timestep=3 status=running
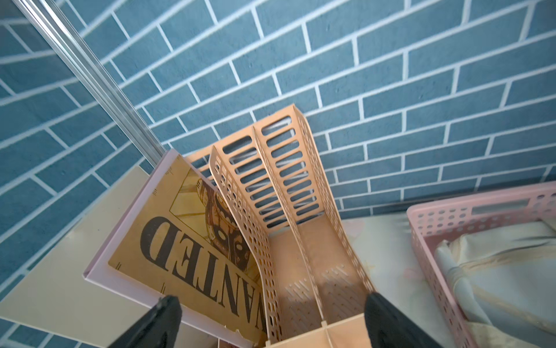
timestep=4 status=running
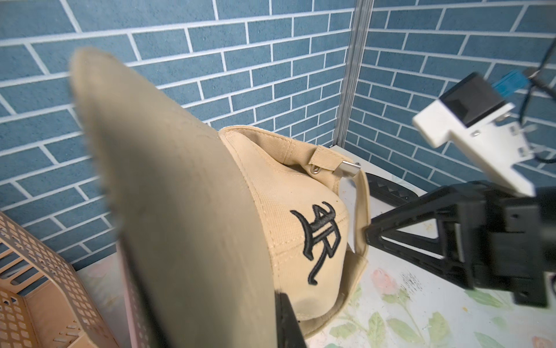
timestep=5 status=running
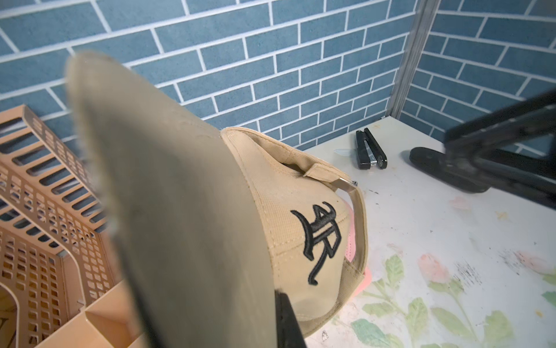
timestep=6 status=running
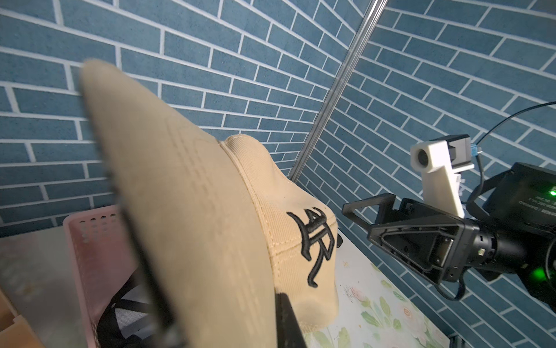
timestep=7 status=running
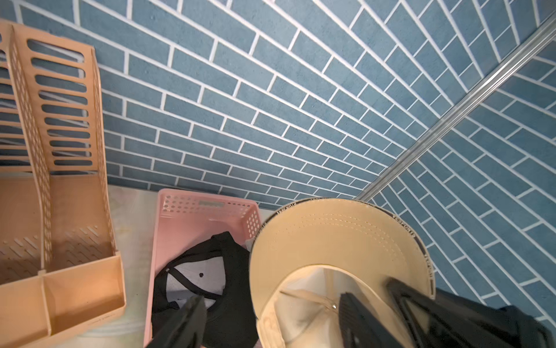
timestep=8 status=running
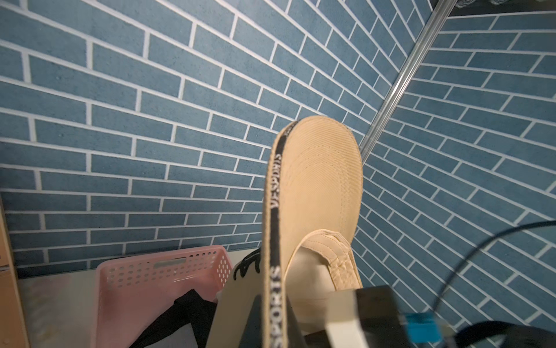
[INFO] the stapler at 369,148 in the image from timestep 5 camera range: 53.0 cm
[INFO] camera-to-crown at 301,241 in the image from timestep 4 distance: 10.6 cm
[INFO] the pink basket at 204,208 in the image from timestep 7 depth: 51.2 cm
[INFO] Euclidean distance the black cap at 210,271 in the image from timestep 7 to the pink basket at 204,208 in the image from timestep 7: 15.3 cm
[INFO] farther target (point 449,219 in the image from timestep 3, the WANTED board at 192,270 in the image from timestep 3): point 449,219 in the image from timestep 3
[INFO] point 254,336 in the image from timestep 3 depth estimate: 28.2 cm
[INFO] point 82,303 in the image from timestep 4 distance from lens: 32.8 cm
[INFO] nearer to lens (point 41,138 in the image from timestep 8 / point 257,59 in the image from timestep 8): point 41,138 in the image from timestep 8
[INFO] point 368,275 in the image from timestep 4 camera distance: 39.0 cm
